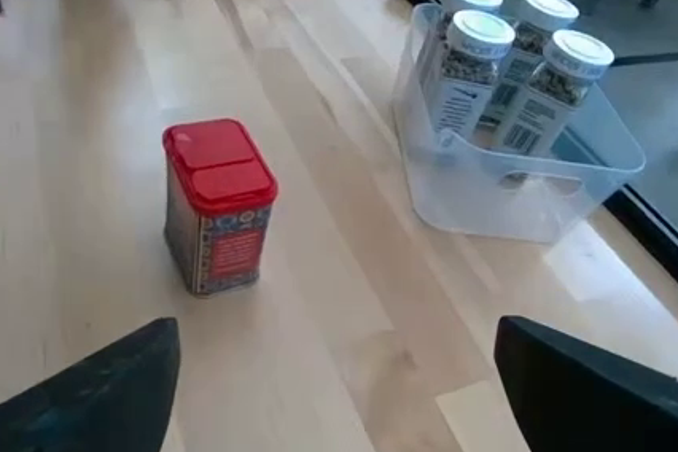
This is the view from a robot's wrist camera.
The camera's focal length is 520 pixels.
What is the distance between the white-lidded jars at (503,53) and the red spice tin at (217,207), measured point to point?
0.242m
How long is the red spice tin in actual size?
0.098m
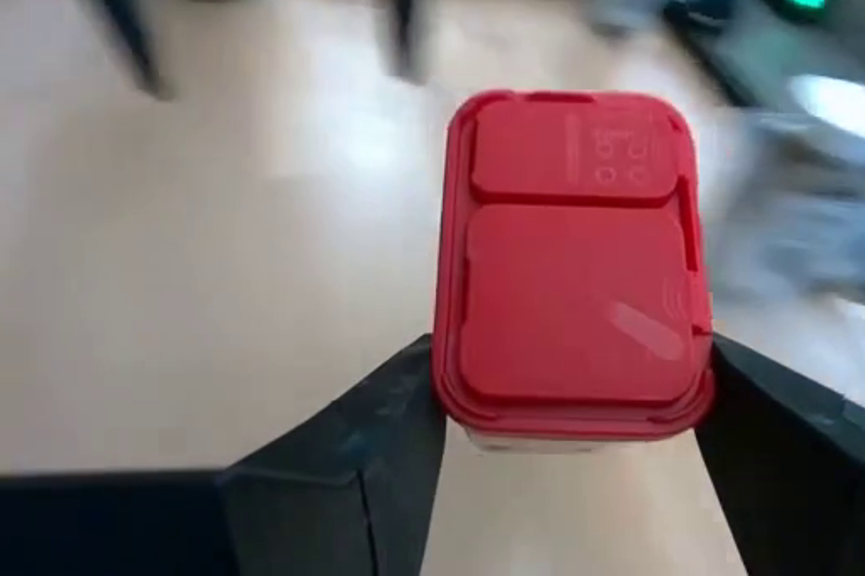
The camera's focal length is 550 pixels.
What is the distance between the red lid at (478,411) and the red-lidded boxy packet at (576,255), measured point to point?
0.029m
